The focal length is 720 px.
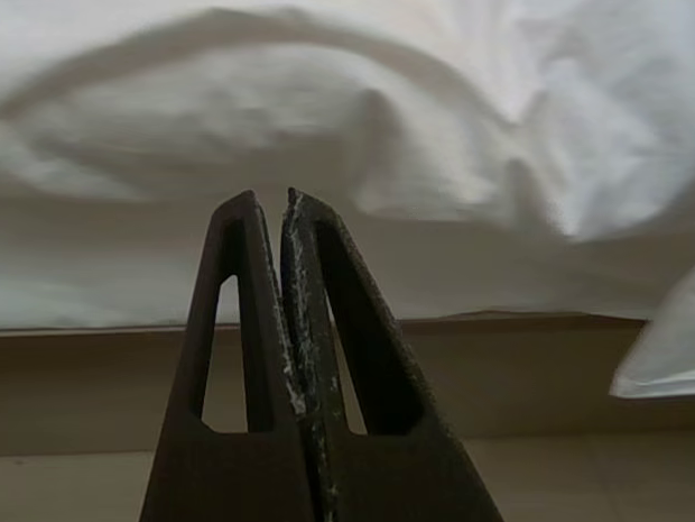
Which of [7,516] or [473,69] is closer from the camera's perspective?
[473,69]

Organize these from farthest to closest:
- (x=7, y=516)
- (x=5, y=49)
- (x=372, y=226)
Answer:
(x=7, y=516), (x=372, y=226), (x=5, y=49)

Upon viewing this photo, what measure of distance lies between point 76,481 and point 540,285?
0.534 meters

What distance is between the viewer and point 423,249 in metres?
0.507

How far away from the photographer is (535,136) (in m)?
0.378

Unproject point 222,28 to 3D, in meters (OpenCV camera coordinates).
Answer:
(-0.056, -0.103, 0.315)

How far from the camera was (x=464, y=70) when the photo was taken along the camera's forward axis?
0.339 m

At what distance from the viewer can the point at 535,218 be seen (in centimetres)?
39.4

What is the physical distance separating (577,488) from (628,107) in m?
0.572

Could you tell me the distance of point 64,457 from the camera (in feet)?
2.552

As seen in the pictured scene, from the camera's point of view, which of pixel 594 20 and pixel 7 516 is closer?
pixel 594 20

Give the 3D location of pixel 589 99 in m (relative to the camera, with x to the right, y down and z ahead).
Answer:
(0.123, -0.085, 0.401)

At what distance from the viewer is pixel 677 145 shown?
414 millimetres

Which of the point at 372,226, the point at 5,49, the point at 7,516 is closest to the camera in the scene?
the point at 5,49

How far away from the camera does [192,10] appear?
311 millimetres

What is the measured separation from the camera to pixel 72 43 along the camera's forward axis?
0.317 metres

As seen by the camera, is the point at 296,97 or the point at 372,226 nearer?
the point at 296,97

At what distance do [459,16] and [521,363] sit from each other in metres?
0.479

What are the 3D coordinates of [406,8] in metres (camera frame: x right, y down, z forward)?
(0.026, -0.116, 0.339)

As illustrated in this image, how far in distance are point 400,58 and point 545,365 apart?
52.0cm

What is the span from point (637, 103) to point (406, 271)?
18.3cm

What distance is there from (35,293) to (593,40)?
15.33 inches

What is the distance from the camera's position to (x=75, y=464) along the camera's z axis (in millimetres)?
780
